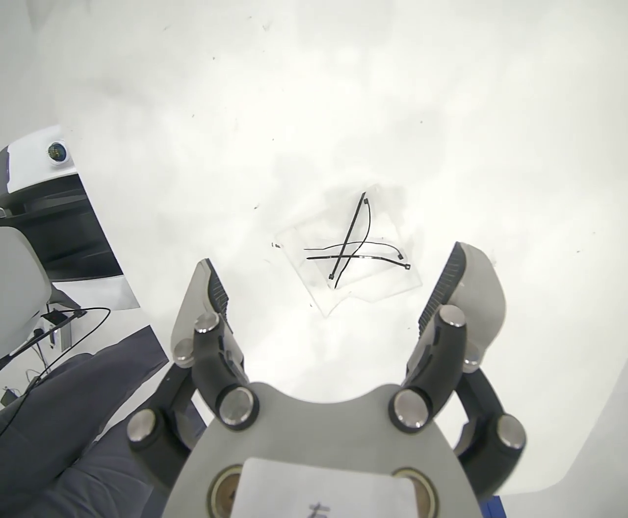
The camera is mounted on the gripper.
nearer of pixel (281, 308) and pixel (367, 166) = pixel (367, 166)
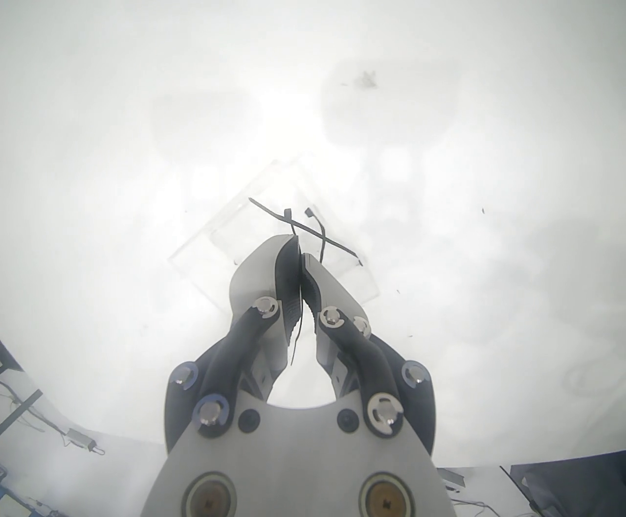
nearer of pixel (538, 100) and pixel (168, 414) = pixel (168, 414)
